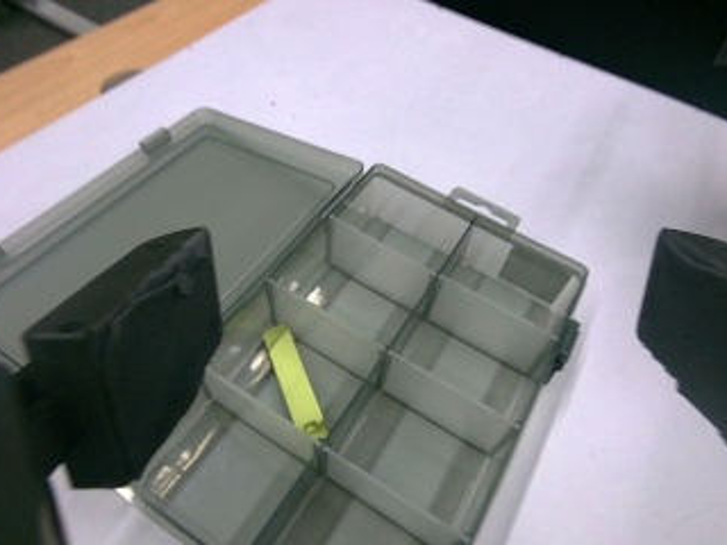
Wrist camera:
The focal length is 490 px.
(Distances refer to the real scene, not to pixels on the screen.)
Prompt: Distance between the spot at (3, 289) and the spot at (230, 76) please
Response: 217 mm

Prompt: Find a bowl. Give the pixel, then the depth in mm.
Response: Not in this picture

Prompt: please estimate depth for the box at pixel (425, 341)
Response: 260 mm

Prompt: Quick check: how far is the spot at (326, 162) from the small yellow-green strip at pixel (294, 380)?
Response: 133 mm

